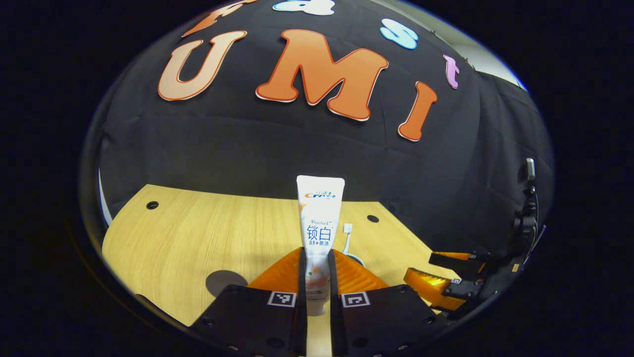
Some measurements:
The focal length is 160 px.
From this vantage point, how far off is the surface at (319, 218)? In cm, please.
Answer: 14.8
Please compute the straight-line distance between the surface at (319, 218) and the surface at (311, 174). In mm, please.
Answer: 495
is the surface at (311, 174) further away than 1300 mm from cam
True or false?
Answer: False.
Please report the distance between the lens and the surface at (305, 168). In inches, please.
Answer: 24.1
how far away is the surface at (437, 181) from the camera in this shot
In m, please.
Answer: 0.856
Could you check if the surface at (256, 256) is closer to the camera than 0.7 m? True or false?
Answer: True.
